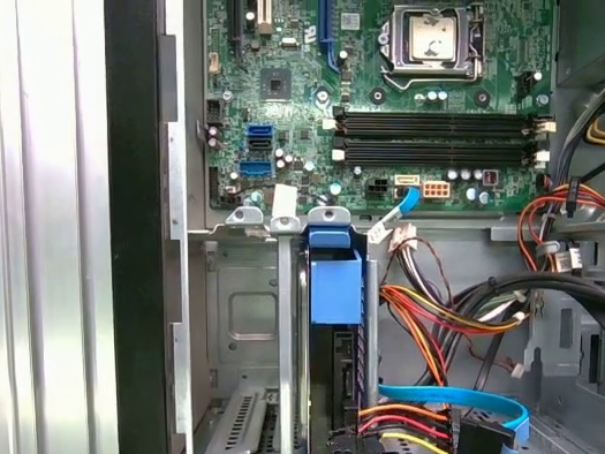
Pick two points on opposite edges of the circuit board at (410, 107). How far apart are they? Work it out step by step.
True span ≈ 24.6 cm
Endpoints: (206, 107), (549, 107)
Apparent span = 549 − 206 = 343 px
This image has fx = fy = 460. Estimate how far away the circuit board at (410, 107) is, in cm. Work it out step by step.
Distance = focal length × true span ÷ apparent span = 460 × 24.6 ÷ 343 = 33.0 cm
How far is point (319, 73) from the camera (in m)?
0.323
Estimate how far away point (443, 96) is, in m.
0.320
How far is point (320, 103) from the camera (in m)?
0.324
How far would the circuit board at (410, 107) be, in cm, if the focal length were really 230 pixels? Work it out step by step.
Distance = focal length × true span ÷ apparent span = 230 × 24.6 ÷ 343 = 16.5 cm
